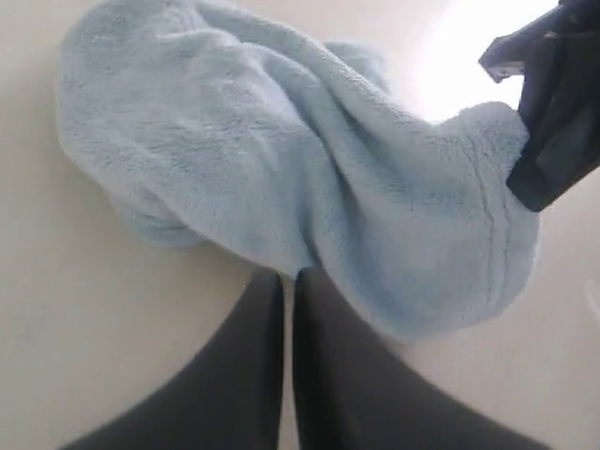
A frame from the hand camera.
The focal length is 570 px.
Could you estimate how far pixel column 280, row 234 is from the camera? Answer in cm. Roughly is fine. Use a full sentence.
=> The z-distance from the camera to pixel column 280, row 234 is 28 cm.
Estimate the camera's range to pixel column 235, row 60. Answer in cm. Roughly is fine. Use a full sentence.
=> The camera is separated from pixel column 235, row 60 by 29 cm.
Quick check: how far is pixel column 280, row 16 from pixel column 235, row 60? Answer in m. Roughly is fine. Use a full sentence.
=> A string stretched from pixel column 280, row 16 to pixel column 235, row 60 would measure 0.21 m.
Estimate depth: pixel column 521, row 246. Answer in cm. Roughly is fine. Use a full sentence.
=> Measured from the camera, pixel column 521, row 246 is 28 cm away.
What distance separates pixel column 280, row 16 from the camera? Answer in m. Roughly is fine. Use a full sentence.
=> In this image, the depth of pixel column 280, row 16 is roughly 0.48 m.
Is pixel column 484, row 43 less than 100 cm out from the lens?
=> Yes
